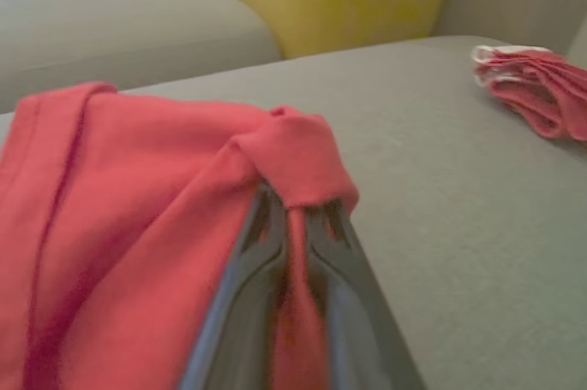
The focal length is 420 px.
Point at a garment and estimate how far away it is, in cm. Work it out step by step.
Pixel: (579, 104)
Edges: (563, 137), (584, 70)
Size in pixels = √((584 - 563)² + (137 - 70)²) = 70 px
Real size ≈ 5.9 cm
Distance = focal length · real size / size in pixels = 420 · 5.9 / 70 = 35.4 cm
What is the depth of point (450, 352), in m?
0.208
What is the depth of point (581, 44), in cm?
86.0
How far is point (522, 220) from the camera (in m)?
0.291
